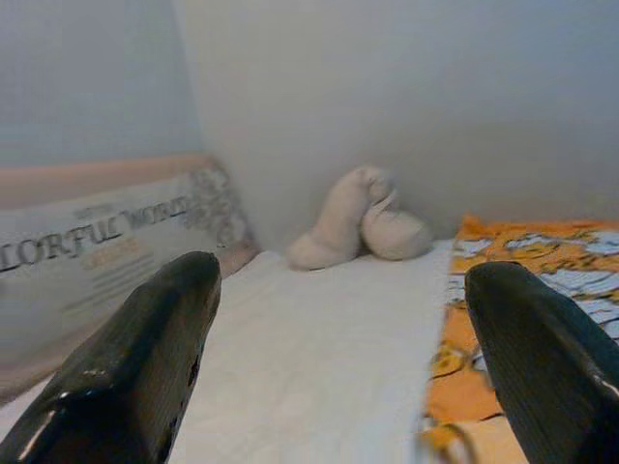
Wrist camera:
1. What's the depth of the printed headboard panel @ [107, 243] in this frame (cm)? Reply in plain English.
The printed headboard panel @ [107, 243] sits about 108.7 centimetres away.
2. Depth estimate for the spot at [457, 397], please. (in cm) Reply in plain English.
About 53.1 centimetres.
3. Tell me how far it is between the spot at [559, 432] and the printed headboard panel @ [107, 243]. (in cm) Reply in plain English.
Somewhere around 119.1 centimetres.
4. Depth estimate for the spot at [548, 308], please. (in cm) Reply in plain English.
Maybe 7.2 centimetres.
5. I'd like the distance from the camera to the spot at [559, 432]. (in cm) Reply in plain English.
The depth is 6.7 centimetres.
6. Which sits further from the lens, the spot at [596, 246] or the spot at [571, 378]? Reply in plain English.
I'd go with the spot at [596, 246].
